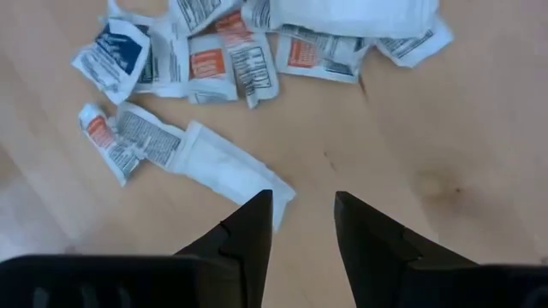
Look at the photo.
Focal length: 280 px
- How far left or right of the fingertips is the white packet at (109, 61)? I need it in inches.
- left by 4.4 in
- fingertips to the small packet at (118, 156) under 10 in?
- yes
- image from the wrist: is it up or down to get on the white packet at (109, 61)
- up
